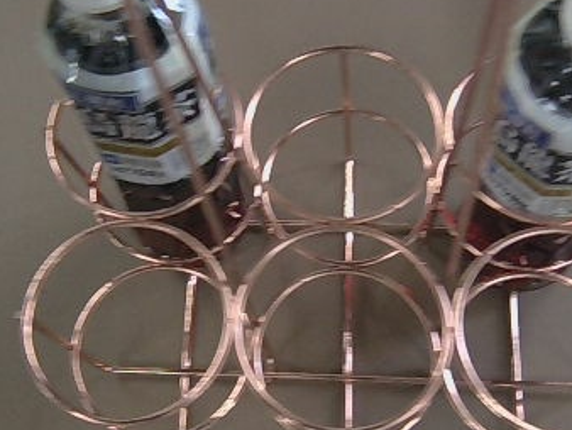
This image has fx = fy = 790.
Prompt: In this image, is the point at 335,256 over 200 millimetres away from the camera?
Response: Yes

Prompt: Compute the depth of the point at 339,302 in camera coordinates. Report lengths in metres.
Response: 0.432

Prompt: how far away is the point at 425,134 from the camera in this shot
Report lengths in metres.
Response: 0.464

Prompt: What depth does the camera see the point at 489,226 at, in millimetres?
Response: 379

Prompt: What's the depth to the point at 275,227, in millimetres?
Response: 438

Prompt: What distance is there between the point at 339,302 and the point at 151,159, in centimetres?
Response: 14.5

